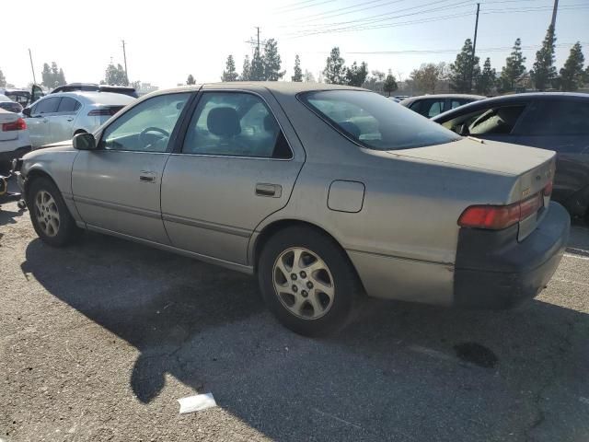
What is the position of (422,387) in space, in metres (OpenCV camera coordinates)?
(0.72, 0.93, 2.58)

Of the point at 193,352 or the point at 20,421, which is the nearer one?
the point at 20,421

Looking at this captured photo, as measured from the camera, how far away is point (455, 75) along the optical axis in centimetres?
5862

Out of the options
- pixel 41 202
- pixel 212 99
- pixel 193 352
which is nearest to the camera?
pixel 193 352

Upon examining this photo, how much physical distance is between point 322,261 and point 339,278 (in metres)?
0.15

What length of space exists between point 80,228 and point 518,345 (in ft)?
13.5

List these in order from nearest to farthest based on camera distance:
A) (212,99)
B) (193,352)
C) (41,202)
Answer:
(193,352)
(212,99)
(41,202)

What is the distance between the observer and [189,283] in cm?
398

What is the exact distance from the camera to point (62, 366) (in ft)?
9.11

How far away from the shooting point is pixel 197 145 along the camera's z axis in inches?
137

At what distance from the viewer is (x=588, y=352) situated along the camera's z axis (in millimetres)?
2902

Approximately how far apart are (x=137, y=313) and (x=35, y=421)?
3.88 feet

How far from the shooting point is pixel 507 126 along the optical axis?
223 inches

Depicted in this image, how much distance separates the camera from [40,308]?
3508 millimetres

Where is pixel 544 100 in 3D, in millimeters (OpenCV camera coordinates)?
(2985, -1435, 5520)

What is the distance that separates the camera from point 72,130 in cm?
928

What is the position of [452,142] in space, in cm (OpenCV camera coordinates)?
(112, -56, 328)

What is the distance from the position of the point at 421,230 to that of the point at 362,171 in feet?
1.56

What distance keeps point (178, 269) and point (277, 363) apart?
182 cm

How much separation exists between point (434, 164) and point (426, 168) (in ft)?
0.19

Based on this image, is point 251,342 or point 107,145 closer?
point 251,342

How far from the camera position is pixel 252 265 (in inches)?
129

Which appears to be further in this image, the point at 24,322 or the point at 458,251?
the point at 24,322
